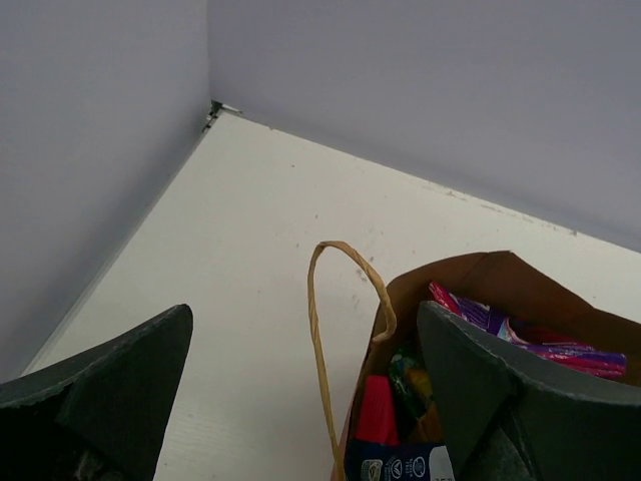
How far is the handle seen at [317, 342] from where the picture was taken? A rough figure will do. -> I'd estimate 18 in.
How far off is pixel [339, 361] from whoever took this picture? A rough figure will do. -> About 18 in.
What is the distance between the handle seen at [317, 342] and pixel [8, 255], measured point to point? A rough figure will do. -> ~13 in
As seen in the photo, which lies farther from the camera: pixel [229, 242] or pixel [8, 255]? -> Pixel [229, 242], it's more distant.
Where along the depth axis is pixel [296, 301], counting from the camera? A rough figure will do. -> Looks like 19 in.
